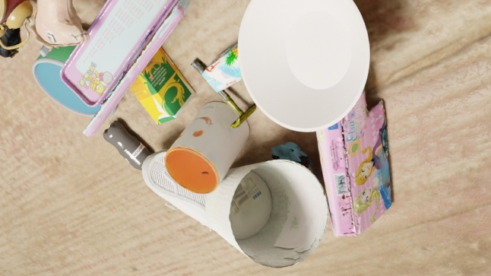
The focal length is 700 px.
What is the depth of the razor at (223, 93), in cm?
94.0
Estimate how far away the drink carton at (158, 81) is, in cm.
95.8
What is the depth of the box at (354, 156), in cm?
87.3
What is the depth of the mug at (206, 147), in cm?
95.8
